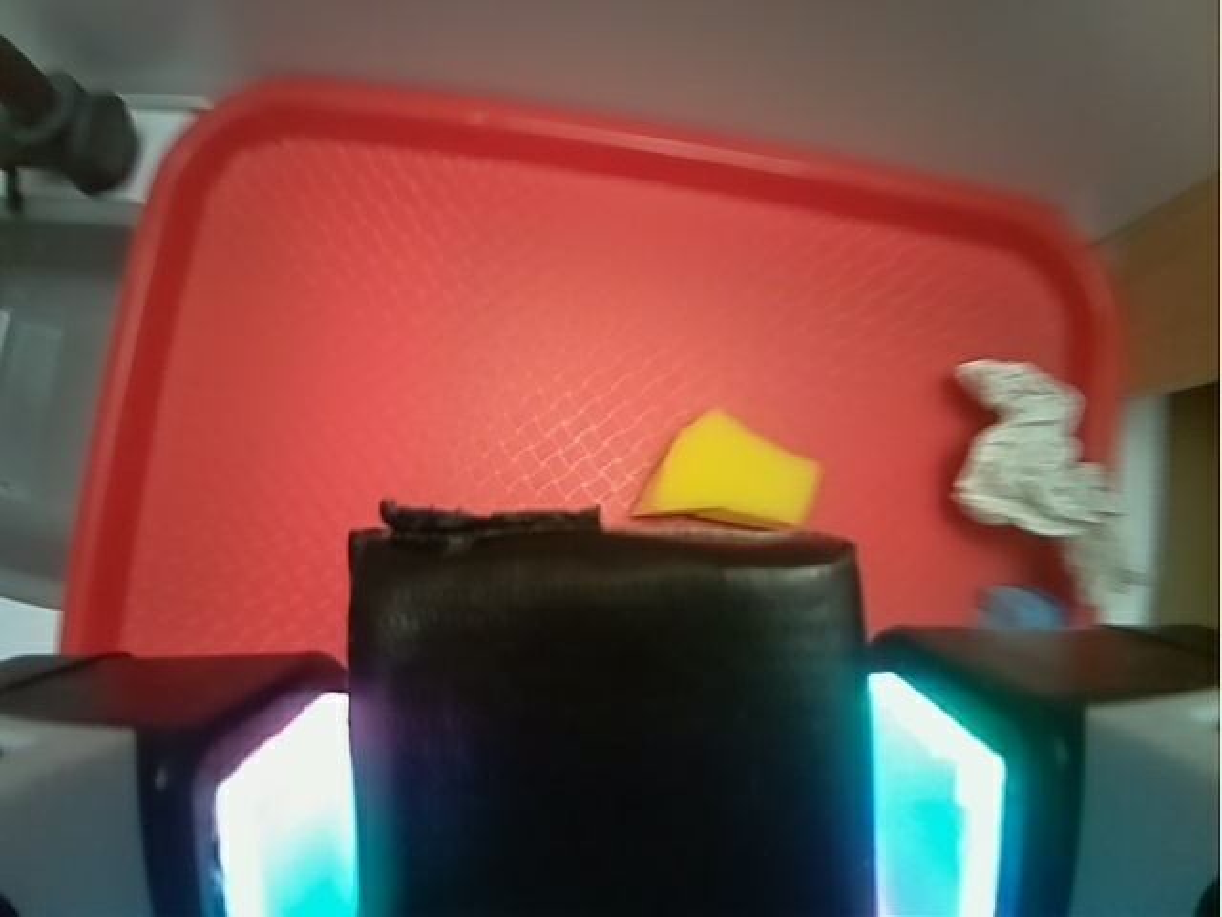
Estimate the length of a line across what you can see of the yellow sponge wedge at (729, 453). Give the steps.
Actual size ≈ 3.9 cm
Endpoints: (723, 521), (733, 417)
Apparent size = √((733 − 723)² + (521 − 417)²) = 104 px
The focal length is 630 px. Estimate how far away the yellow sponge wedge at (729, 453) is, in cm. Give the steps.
Depth = focal length × actual size ÷ apparent size = 630 × 3.9 ÷ 104 = 23.6 cm
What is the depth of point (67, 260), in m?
0.266
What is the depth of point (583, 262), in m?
0.261
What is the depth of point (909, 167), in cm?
25.9
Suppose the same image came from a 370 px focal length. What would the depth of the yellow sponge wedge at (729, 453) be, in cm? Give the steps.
Depth = focal length × actual size ÷ apparent size = 370 × 3.9 ÷ 104 = 13.9 cm
